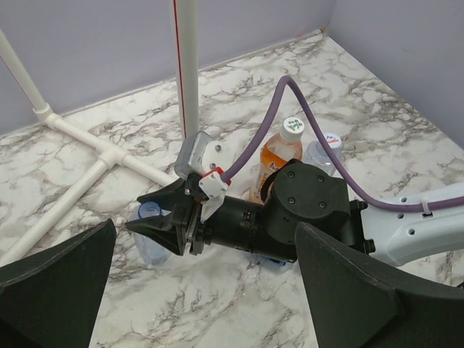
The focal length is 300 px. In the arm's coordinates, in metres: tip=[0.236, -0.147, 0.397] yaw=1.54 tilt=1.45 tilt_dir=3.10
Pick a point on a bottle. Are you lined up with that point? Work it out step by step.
Bottle: pixel (282, 147)
Where the gripper would land if it went straight down: (199, 335)
Offset right in the image: about 0.109 m
Offset up in the image: about 0.218 m
Image right, in the arm's axes = (cos(yaw), sin(yaw)) = (cos(1.54), sin(1.54)) = (0.031, 1.000)
Image up, in the arm's axes = (-sin(yaw), cos(yaw)) = (-1.000, 0.031)
Move = offset right * image right + offset up * image up = 0.109 * (0.031, 1.000) + 0.218 * (-1.000, 0.031) = (-0.215, 0.116) m
Target = tip + move = (0.236, -0.147) + (-0.215, 0.116) = (0.021, -0.031) m
Distance to move = sqrt((-0.215)^2 + 0.116^2) = 0.244 m
Lined up (within 0.02 m)? 0.244 >= 0.02, so no
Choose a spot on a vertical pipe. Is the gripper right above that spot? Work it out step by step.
Vertical pipe: pixel (183, 39)
Where the gripper would land if it went straight down: (199, 335)
Offset right in the image: about -0.025 m
Offset up in the image: about 0.214 m
Image right, in the arm's axes = (cos(yaw), sin(yaw)) = (cos(1.54), sin(1.54)) = (0.031, 1.000)
Image up, in the arm's axes = (-sin(yaw), cos(yaw)) = (-1.000, 0.031)
Move = offset right * image right + offset up * image up = -0.025 * (0.031, 1.000) + 0.214 * (-1.000, 0.031) = (-0.215, -0.018) m
Target = tip + move = (0.236, -0.147) + (-0.215, -0.018) = (0.021, -0.165) m
Distance to move = sqrt((-0.215)^2 + (-0.018)^2) = 0.216 m
Lined up (within 0.02 m)? 0.216 >= 0.02, so no
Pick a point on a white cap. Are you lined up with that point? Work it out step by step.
White cap: pixel (292, 128)
Where the gripper would land if it went straight down: (199, 335)
Offset right in the image: about 0.115 m
Offset up in the image: about 0.224 m
Image right, in the arm's axes = (cos(yaw), sin(yaw)) = (cos(1.54), sin(1.54)) = (0.031, 1.000)
Image up, in the arm's axes = (-sin(yaw), cos(yaw)) = (-1.000, 0.031)
Move = offset right * image right + offset up * image up = 0.115 * (0.031, 1.000) + 0.224 * (-1.000, 0.031) = (-0.220, 0.122) m
Target = tip + move = (0.236, -0.147) + (-0.220, 0.122) = (0.016, -0.025) m
Distance to move = sqrt((-0.220)^2 + 0.122^2) = 0.252 m
Lined up (within 0.02 m)? 0.252 >= 0.02, so no
